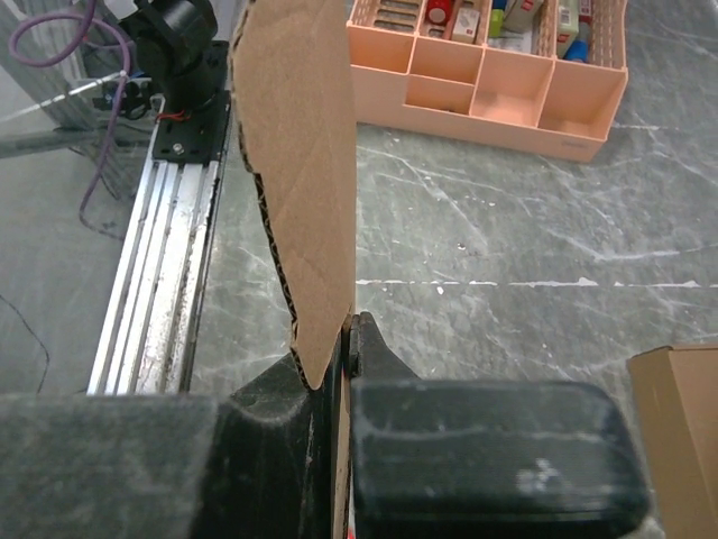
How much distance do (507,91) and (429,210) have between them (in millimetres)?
187

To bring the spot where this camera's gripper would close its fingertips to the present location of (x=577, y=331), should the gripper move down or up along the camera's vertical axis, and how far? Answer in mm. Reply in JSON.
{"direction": "down", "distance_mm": 53}

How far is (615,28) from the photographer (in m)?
0.54

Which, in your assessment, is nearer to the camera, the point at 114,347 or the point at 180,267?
the point at 114,347

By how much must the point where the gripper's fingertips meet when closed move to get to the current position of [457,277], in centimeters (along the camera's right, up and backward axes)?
(10.2, 0.4, -33.6)

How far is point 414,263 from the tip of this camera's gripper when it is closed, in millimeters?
347

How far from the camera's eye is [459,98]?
528mm

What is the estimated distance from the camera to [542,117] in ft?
1.86

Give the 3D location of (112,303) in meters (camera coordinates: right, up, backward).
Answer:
(-0.270, -0.040, -0.464)

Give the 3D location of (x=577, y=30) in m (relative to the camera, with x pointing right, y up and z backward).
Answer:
(0.270, 0.302, -0.561)

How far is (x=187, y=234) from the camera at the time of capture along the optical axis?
1.638 ft

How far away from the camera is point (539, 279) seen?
1.601 feet

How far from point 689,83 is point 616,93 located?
19.8 centimetres

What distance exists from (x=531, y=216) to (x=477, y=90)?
0.17m

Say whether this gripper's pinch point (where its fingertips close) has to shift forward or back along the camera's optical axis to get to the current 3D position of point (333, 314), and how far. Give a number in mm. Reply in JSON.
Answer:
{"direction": "back", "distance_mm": 48}

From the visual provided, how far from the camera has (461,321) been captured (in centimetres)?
46.6

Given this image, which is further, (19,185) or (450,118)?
(19,185)

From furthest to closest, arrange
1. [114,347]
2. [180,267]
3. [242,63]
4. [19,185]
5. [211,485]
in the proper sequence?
[19,185], [180,267], [114,347], [242,63], [211,485]

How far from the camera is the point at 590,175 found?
54.4 cm

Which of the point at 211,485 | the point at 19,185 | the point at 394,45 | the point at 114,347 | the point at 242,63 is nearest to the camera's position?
the point at 211,485

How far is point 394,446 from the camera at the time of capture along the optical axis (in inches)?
1.22

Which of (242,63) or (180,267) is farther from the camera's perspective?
(180,267)

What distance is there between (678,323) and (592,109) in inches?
10.70

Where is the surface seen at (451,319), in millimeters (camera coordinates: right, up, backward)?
(89, -56, -467)

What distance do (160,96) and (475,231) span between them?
418 mm

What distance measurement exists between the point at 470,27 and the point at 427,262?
0.36 meters

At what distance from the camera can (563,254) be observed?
501 mm
